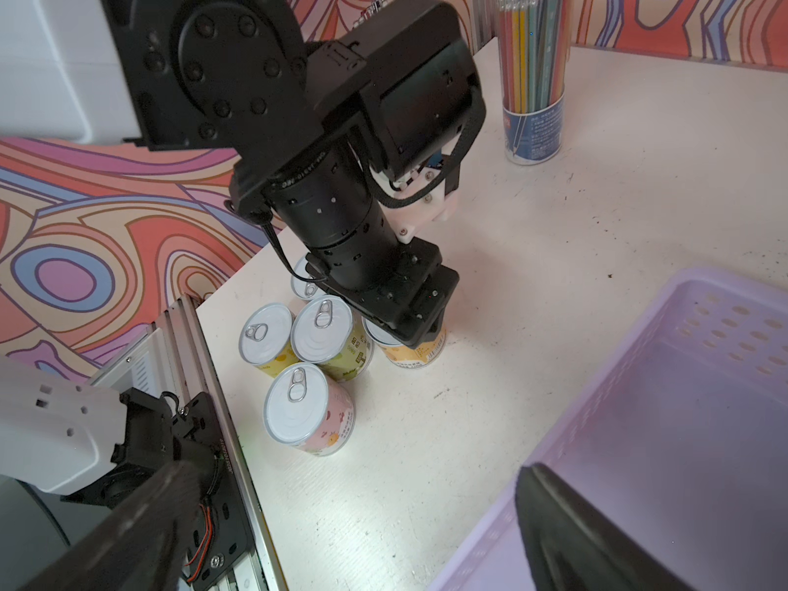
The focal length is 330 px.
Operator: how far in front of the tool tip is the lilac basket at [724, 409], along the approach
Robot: 12.6 cm.
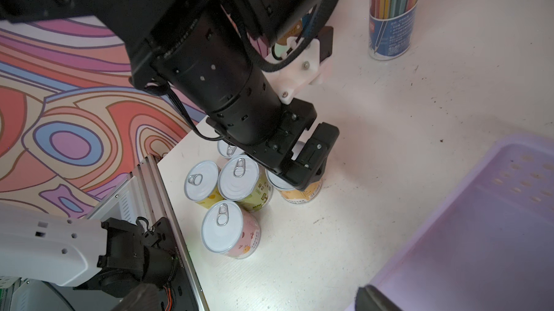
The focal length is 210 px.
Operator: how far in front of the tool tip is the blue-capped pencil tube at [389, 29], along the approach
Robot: 33.6 cm.
